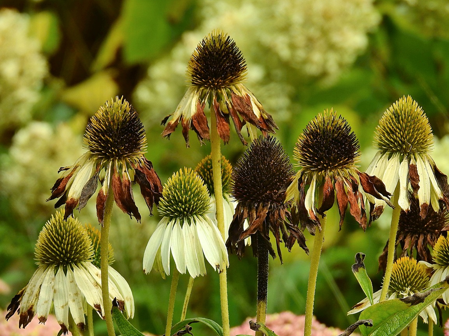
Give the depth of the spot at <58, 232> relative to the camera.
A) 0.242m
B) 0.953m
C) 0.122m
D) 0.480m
D) 0.480m
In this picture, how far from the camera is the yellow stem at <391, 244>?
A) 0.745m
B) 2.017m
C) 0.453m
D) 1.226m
C) 0.453m
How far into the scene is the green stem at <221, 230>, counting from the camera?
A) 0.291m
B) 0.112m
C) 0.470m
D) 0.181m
C) 0.470m
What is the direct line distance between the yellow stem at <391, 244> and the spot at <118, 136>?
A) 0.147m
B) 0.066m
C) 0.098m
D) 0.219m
A) 0.147m
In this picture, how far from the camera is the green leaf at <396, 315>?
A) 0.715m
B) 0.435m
B) 0.435m
